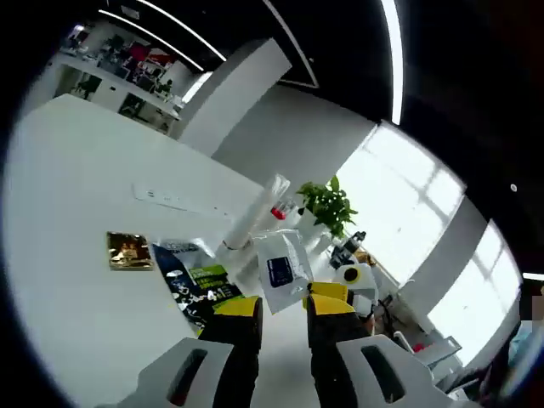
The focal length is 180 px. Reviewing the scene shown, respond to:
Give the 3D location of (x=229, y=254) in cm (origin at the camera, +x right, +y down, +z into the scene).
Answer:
(-9.8, 7.8, 32.9)

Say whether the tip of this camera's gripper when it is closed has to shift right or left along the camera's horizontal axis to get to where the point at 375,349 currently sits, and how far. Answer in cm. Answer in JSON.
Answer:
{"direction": "right", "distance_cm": 4.0}

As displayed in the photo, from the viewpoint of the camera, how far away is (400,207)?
201.7 cm

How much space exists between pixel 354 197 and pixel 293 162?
1021 millimetres

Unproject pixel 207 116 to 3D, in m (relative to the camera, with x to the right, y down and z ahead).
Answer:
(-0.910, -1.226, 1.884)

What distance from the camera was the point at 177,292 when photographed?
0.19 m

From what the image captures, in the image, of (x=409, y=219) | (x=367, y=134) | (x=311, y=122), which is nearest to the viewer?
(x=409, y=219)

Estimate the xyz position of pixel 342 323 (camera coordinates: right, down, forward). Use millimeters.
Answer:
(30, 54, 73)

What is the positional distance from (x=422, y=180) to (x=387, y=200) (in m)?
0.66

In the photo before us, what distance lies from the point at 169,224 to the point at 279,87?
12.214ft

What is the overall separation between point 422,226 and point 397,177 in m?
0.77

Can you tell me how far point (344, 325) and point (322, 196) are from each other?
0.95 meters

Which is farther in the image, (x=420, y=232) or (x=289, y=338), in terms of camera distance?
(x=420, y=232)

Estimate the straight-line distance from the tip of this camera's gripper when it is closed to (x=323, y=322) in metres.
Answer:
0.05

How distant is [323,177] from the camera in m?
2.42

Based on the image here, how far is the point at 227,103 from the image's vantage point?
193.1cm

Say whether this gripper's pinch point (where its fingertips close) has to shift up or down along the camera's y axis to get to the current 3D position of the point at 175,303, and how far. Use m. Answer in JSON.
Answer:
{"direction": "down", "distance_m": 0.060}

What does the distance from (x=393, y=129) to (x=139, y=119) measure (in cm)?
430.0

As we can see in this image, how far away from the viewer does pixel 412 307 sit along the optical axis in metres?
1.68

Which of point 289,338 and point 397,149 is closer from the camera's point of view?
point 289,338

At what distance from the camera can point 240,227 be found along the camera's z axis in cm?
30.1

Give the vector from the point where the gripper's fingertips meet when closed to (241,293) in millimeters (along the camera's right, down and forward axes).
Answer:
(-63, 84, 155)

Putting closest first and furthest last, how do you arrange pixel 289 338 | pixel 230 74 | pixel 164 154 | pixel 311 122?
pixel 289 338 < pixel 164 154 < pixel 230 74 < pixel 311 122

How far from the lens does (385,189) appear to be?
2.12 meters

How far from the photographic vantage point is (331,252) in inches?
44.57

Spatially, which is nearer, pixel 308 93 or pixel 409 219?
pixel 409 219

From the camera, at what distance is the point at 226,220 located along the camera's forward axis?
0.47 meters
